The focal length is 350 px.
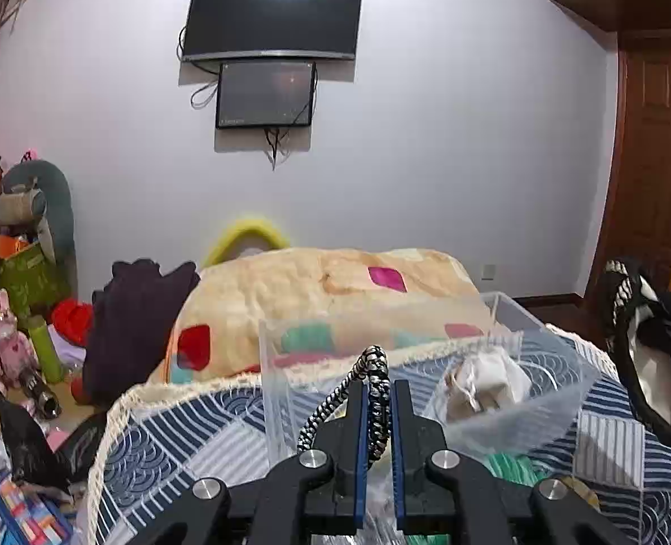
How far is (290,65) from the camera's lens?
122.6 cm

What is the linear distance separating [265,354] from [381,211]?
1.416 metres

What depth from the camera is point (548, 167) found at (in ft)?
5.478

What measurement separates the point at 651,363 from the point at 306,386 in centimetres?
29.4

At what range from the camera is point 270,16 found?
1.130 m

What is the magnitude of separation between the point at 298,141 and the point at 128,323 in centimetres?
107.2

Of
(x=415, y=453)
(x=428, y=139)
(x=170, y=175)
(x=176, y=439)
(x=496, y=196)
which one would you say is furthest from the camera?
(x=496, y=196)

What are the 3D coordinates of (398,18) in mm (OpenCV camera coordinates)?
(240, -1180, 1268)

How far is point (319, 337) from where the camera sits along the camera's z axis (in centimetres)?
32.0

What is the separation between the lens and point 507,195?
1687 mm

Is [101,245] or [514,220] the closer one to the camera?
[101,245]

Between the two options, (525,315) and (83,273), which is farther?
(83,273)

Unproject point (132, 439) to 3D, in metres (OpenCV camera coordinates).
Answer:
(-0.196, 0.147, 0.255)

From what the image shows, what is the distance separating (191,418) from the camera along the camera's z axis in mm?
290

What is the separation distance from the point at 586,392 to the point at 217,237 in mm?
1506

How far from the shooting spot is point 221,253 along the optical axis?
1.504 meters

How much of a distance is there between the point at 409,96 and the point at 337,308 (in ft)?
3.929

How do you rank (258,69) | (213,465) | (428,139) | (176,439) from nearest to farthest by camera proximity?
(213,465) → (176,439) → (258,69) → (428,139)

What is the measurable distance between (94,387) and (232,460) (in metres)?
0.493

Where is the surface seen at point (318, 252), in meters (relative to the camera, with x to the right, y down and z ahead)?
(-0.042, -0.050, 0.864)

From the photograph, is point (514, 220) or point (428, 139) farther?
point (514, 220)

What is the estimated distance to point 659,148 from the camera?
123.6cm

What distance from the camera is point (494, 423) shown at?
0.188m
